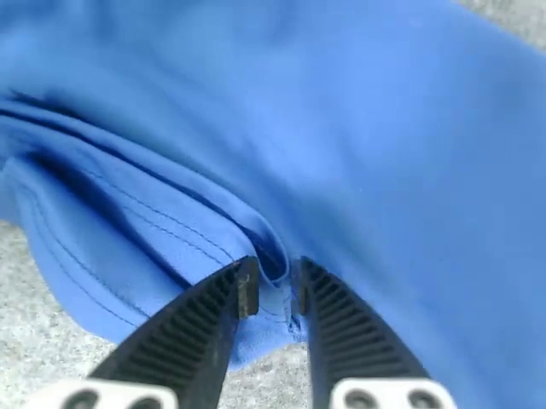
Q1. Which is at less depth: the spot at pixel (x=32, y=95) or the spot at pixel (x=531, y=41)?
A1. It's the spot at pixel (x=32, y=95).

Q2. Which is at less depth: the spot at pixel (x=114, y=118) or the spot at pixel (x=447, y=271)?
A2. It's the spot at pixel (x=114, y=118).

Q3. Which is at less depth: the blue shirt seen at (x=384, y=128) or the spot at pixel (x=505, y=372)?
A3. It's the blue shirt seen at (x=384, y=128).

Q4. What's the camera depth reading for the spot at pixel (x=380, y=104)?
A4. About 13 centimeters.

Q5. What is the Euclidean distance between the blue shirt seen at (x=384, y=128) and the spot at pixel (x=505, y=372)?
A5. It's about 12 centimeters.

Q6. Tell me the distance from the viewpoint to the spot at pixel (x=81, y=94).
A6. About 12 centimeters.

